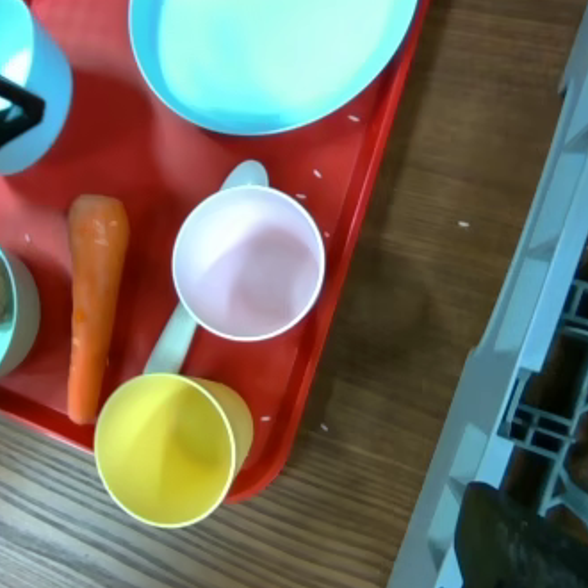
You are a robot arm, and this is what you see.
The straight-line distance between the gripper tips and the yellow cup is twenty-six centimetres.
